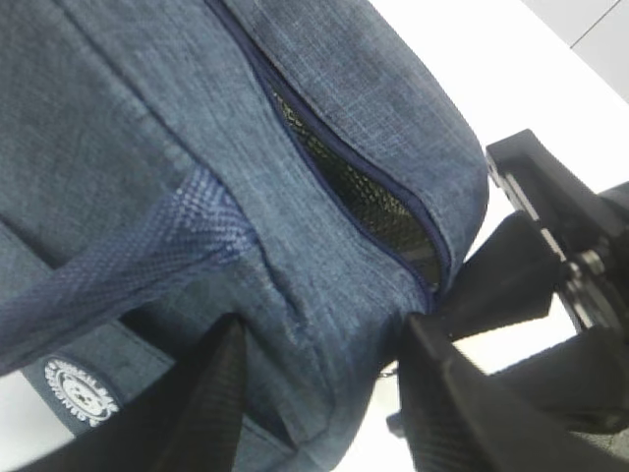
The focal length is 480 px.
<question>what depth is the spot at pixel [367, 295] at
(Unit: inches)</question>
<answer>Approximately 4.4 inches.</answer>
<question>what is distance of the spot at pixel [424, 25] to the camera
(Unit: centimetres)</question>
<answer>The spot at pixel [424, 25] sits about 55.3 centimetres away.</answer>
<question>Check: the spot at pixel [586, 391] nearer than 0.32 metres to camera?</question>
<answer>yes</answer>
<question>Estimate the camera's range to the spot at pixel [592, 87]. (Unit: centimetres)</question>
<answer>64.7 centimetres from the camera.</answer>
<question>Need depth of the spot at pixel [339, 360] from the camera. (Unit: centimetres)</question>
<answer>Its depth is about 10.3 centimetres.</answer>
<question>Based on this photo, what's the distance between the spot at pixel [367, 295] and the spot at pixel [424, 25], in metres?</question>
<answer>Around 0.515 metres.</answer>
